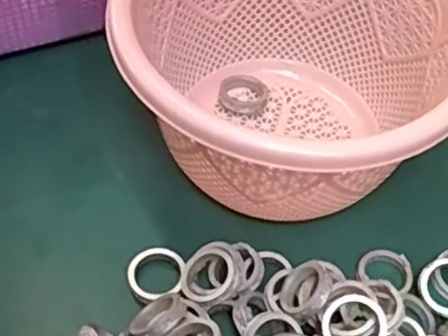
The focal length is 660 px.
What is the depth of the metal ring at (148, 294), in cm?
28.6
